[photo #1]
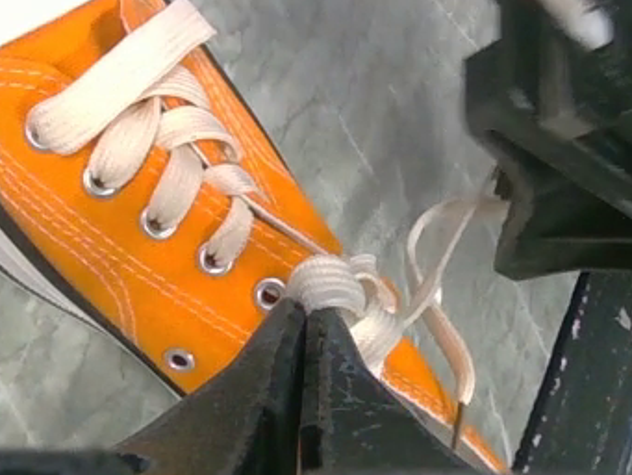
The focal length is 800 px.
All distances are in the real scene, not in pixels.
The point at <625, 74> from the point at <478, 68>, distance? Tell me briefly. ~3.3 cm
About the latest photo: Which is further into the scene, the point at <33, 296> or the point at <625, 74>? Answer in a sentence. My answer is the point at <33, 296>.
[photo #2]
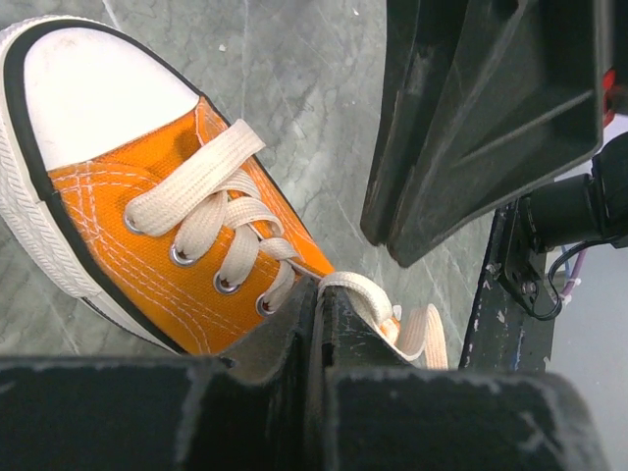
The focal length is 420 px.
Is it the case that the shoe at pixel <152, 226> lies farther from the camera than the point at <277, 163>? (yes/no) No.
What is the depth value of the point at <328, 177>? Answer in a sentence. The point at <328, 177> sits about 25.2 cm away.
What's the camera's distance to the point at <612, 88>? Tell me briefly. Estimated at 13.0 cm.
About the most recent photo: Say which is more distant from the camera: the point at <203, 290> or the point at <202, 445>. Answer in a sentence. It would be the point at <203, 290>.
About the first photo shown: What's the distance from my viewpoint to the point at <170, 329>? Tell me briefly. Looks like 20.0 cm.
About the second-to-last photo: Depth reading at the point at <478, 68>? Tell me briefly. Depth: 18.2 cm.
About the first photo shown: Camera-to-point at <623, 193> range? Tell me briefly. About 19.3 cm.
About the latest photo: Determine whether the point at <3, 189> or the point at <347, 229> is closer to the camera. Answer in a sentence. The point at <3, 189> is the nearer one.
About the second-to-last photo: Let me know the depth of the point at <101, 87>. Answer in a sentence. It's about 18.2 cm away.
